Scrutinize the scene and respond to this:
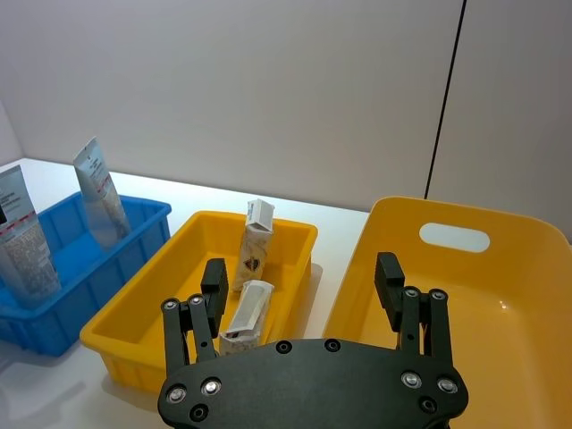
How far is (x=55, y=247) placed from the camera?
50.0cm

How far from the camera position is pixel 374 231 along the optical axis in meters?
0.436

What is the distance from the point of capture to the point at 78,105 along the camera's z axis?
714 millimetres

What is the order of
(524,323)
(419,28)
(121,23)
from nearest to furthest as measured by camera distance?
1. (524,323)
2. (419,28)
3. (121,23)

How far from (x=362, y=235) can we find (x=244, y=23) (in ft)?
1.286

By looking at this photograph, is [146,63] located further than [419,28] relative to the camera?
Yes

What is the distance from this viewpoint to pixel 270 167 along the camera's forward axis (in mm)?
668

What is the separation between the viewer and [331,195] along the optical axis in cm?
66.1

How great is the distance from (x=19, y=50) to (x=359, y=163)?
2.278 feet

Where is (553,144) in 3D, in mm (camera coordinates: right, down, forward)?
(376, -98, 492)

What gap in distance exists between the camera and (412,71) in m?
0.511

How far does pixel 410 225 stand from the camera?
1.477ft

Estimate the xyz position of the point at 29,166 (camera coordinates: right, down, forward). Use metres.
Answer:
(-0.590, -0.108, 0.793)

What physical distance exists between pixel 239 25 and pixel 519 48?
1.303 ft

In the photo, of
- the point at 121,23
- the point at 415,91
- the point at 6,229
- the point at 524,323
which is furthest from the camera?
the point at 121,23

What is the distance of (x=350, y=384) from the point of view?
107 mm

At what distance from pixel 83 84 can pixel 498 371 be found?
0.816m

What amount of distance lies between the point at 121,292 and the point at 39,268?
117 mm

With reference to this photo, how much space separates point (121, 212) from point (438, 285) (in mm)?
441

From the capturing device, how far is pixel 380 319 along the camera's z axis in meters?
0.424

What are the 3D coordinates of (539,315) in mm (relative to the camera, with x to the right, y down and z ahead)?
(276, 112, 381)

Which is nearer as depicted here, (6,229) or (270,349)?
(270,349)
